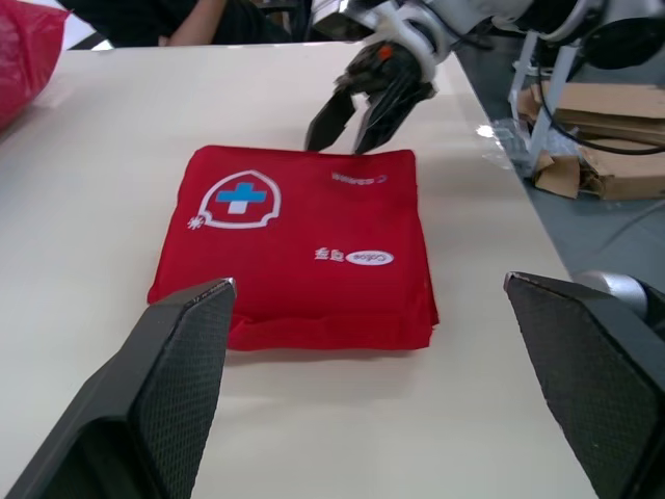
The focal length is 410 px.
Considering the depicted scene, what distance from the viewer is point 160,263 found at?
0.260m

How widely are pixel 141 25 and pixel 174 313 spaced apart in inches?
39.99

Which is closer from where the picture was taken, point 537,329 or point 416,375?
point 537,329

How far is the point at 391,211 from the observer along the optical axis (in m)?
0.282

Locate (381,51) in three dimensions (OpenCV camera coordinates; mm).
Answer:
(36, -154, 310)

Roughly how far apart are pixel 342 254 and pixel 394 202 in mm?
61

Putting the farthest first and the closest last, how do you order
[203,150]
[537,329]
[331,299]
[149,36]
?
1. [149,36]
2. [203,150]
3. [331,299]
4. [537,329]

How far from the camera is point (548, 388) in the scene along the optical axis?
3.30 inches

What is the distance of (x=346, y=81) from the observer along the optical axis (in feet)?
1.118

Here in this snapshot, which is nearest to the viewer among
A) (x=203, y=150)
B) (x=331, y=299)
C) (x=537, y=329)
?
(x=537, y=329)

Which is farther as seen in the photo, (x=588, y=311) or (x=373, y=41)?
(x=373, y=41)

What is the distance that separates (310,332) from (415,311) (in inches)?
2.53

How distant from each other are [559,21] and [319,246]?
0.284 m

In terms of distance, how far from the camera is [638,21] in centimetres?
31.9

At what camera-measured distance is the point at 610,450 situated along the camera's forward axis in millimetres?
65

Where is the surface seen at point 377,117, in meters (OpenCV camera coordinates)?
(0.032, -0.098, 0.300)

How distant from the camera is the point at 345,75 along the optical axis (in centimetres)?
34.1

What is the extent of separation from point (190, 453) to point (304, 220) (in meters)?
0.208

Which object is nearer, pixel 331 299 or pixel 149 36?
pixel 331 299

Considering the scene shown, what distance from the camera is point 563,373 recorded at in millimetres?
78

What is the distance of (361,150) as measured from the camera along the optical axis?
1.009 feet

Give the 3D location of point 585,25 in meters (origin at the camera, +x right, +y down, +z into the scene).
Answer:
(0.208, -0.188, 0.334)

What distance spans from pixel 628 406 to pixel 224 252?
22.4 centimetres
